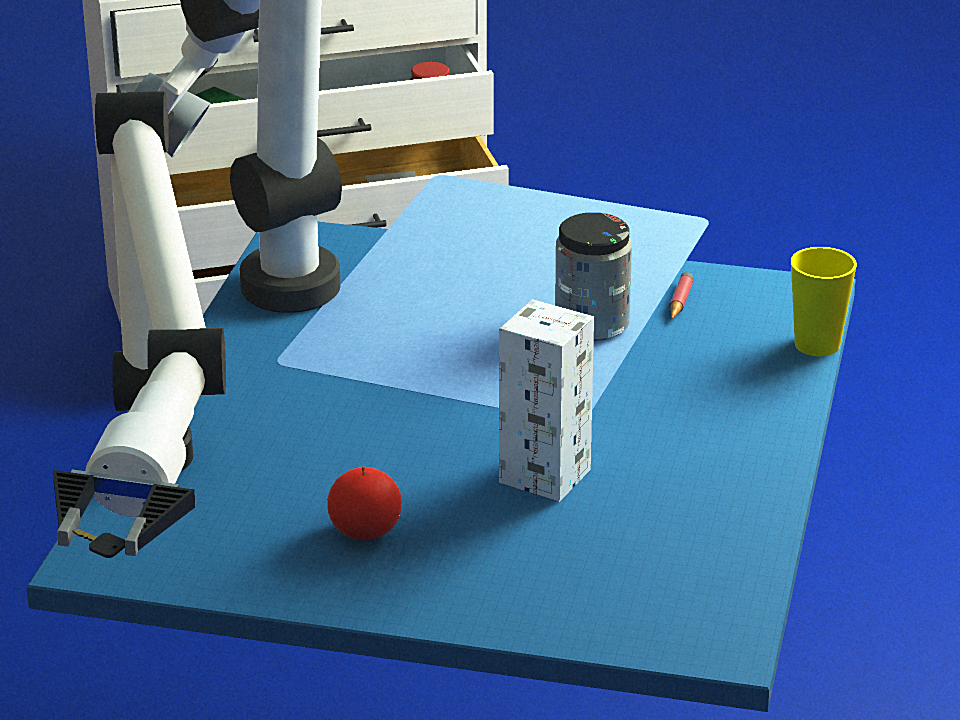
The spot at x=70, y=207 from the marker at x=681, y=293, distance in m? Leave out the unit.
2.07
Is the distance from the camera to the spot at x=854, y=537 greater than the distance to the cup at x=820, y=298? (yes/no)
yes
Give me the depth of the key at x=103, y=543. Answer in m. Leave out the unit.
2.10
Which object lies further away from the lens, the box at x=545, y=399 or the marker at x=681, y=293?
marker
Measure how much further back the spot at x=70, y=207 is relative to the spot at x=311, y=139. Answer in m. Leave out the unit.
1.89
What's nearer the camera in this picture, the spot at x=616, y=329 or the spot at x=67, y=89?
spot at x=616, y=329
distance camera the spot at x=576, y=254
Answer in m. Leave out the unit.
2.83
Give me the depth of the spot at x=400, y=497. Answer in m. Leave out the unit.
2.54
